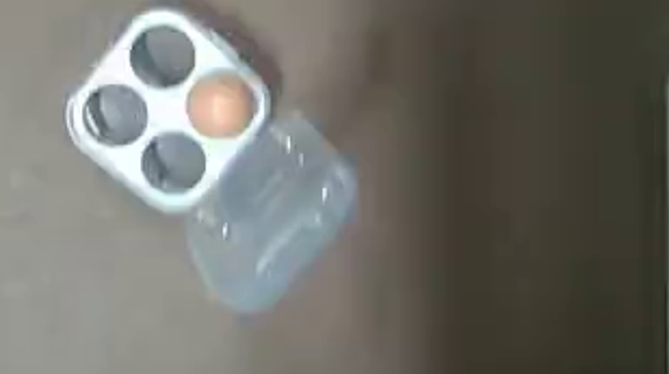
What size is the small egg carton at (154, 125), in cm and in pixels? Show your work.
Actual size ≈ 10.7 cm
Opposite edges: (114, 175), (224, 41)
Apparent size = sqrt((224 - 114)^2 + (175 - 41)^2) = 173 px
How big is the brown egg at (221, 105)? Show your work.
Actual size ≈ 4.0 cm
Opposite edges: (187, 105), (254, 105)
Apparent size = 254 - 187 = 67 px
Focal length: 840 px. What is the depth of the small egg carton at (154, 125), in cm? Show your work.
Depth = focal length * actual size / apparent size = 840 * 10.7 / 173 = 52.0 cm
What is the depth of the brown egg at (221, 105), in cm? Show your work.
Depth = focal length * actual size / apparent size = 840 * 4.0 / 67 = 50.1 cm
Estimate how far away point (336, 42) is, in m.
0.539
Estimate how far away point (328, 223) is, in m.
0.432
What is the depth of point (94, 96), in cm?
52.4
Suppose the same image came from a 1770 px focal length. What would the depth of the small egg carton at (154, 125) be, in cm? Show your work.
Depth = focal length * actual size / apparent size = 1770 * 10.7 / 173 = 109.5 cm
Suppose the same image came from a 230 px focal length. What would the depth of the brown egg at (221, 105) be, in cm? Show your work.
Depth = focal length * actual size / apparent size = 230 * 4.0 / 67 = 13.7 cm
